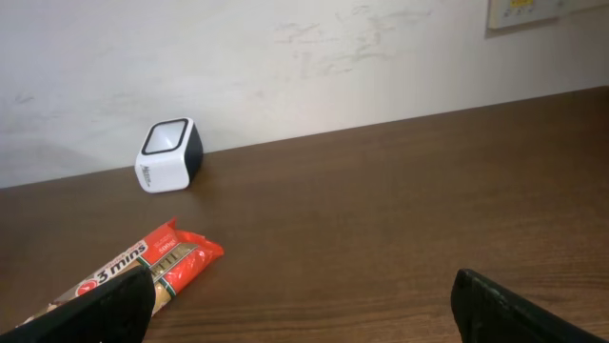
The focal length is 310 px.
Report the depth value at the packet at (177,252). (Unit: cm) Digits only.
33.1
Camera-to-scanner at (170,155) range? (Unit: cm) Digits only.
50.3
How far off is the scanner at (170,155) from the table at (343,210)? (Unit: cm) Digits only.
29.6
Check if the point at (443,35) is closer to camera than the table at (343,210).
no
What's the range from the camera to the point at (195,91)? (Unit: cm) Digits only.
59.1
How much distance separates the camera from the point at (543,305)? (Unit: cm) Digits only.
24.4
Depth ordering question: the point at (455,247) in front of the point at (302,91) relative to the camera?
yes
